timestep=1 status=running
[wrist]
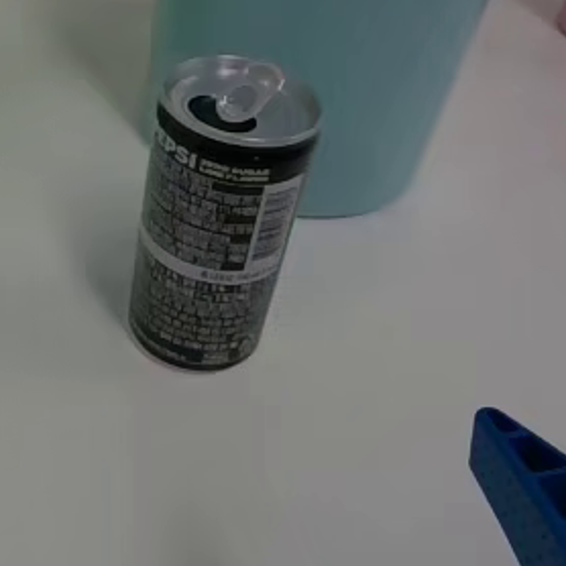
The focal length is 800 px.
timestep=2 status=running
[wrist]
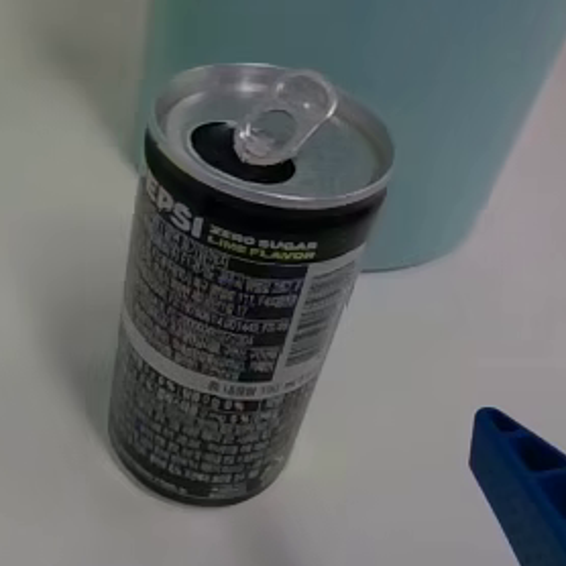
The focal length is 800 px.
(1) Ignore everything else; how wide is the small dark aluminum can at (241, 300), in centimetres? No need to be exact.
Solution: Around 5 cm.
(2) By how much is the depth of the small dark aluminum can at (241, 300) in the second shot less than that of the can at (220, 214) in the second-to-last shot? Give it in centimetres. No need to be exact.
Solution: 9 cm.
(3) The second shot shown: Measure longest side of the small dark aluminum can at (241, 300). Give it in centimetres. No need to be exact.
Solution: Around 11 cm.
